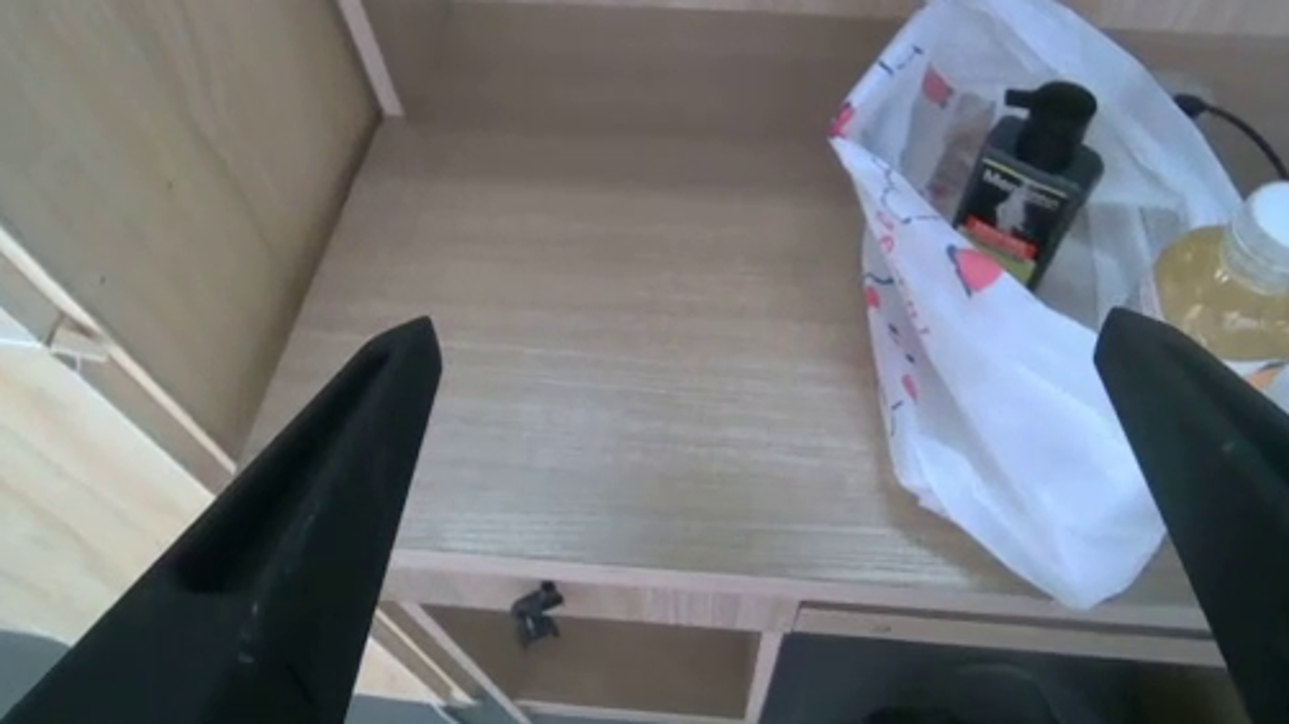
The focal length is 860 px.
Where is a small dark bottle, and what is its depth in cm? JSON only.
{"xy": [1036, 170], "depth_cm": 44.9}
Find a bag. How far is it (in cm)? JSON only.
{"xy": [1012, 463], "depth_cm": 38.2}
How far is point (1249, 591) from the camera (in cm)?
9.4
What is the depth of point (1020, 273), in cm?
50.3
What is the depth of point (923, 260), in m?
0.423
